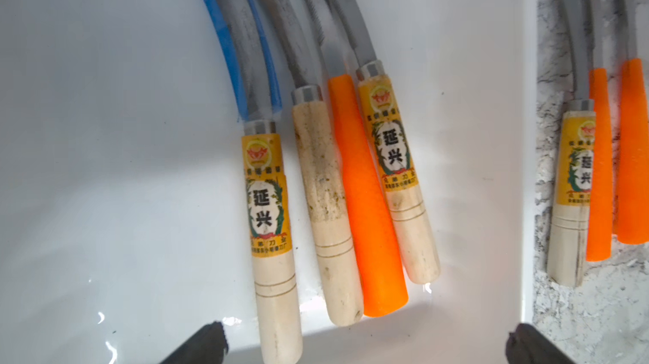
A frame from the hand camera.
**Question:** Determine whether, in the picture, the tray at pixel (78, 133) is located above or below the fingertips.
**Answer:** Above.

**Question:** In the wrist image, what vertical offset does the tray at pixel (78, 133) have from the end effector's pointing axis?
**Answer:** 3.8 cm up.

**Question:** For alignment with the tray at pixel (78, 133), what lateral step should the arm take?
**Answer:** 14.5 cm to the left.

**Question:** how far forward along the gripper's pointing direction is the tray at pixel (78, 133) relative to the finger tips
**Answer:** 7.9 cm.

